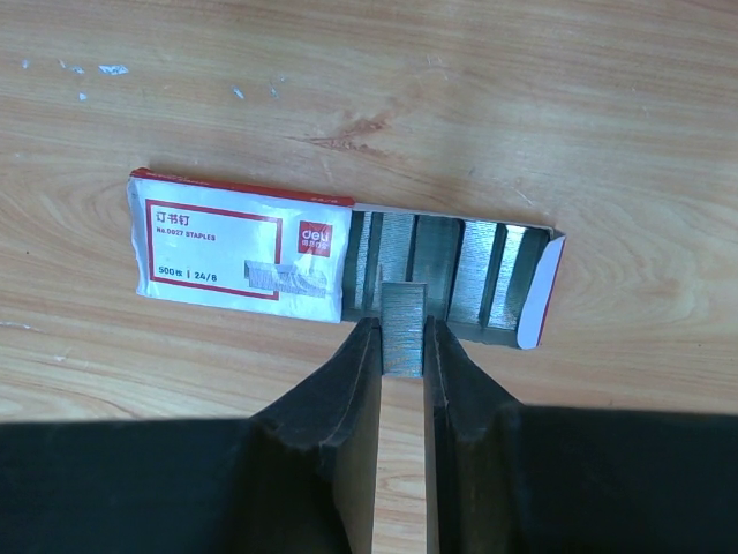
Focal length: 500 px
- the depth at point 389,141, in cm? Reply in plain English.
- Looking through the camera, point 389,141 is about 15 centimeters away.
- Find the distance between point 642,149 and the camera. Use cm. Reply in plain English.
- From where the picture was taken, point 642,149 is about 14 centimeters away.
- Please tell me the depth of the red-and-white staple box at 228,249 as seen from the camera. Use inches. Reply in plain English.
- In camera coordinates, the red-and-white staple box at 228,249 has a depth of 6 inches.
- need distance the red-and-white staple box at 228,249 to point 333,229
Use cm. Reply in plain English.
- The 3D distance between the red-and-white staple box at 228,249 and point 333,229 comes to 3 centimeters.
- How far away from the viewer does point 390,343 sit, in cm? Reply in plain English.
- In camera coordinates, point 390,343 has a depth of 14 centimeters.
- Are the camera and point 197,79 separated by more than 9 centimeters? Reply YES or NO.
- YES
